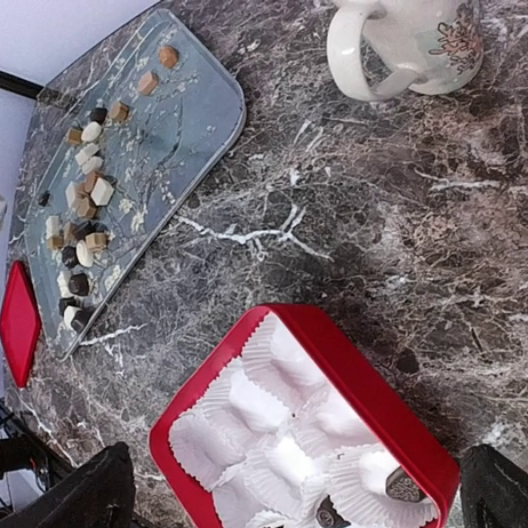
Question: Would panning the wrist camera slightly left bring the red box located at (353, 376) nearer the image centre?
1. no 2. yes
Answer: 1. no

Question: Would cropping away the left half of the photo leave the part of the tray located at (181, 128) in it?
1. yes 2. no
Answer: 2. no

